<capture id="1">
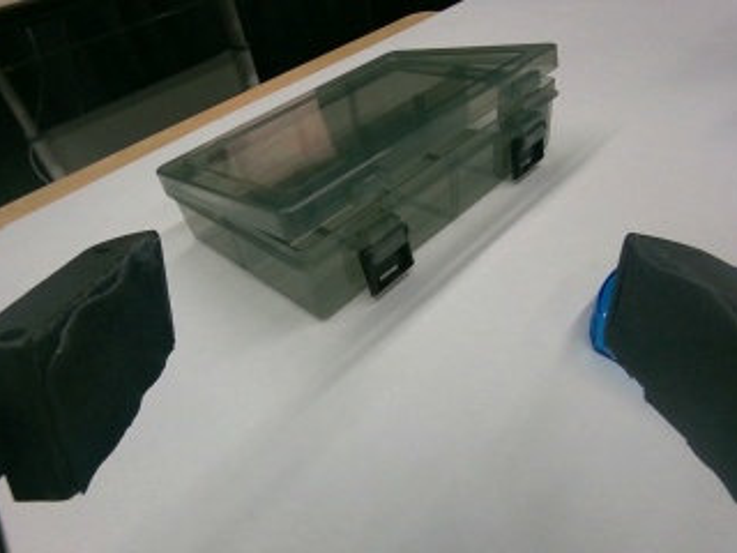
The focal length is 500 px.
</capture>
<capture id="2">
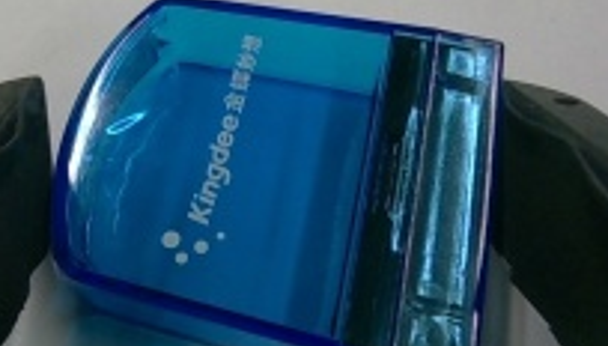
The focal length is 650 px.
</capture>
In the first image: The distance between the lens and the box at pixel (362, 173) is 206 mm.
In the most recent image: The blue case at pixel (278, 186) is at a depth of 89 mm.
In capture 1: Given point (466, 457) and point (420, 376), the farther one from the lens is point (420, 376).
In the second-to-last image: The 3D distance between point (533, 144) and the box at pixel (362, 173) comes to 122 mm.
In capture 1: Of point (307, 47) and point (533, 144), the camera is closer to point (533, 144).
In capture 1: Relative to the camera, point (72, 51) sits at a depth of 1707 mm.
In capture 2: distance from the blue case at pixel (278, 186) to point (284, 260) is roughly 11 mm
